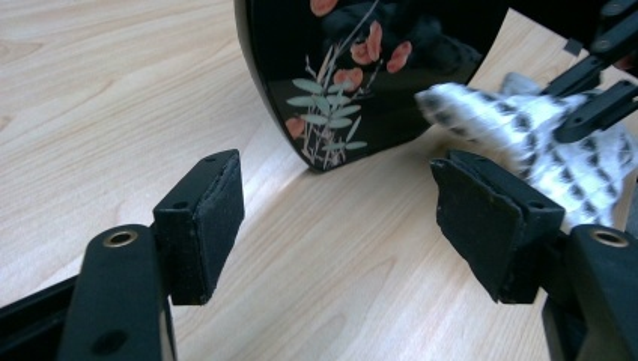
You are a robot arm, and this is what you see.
Query: please estimate depth for the surface at (158, 215)
(in centimetres)
Result: 7.0
Query: Give me the depth of the surface at (53, 211). (in centimetres)
Result: 17.5
Query: Looking at this photo, what's the depth of the surface at (56, 130)? (in centimetres)
Result: 20.4
Query: What's the distance from my viewpoint to the surface at (399, 115)? (in centimetres)
Result: 23.1
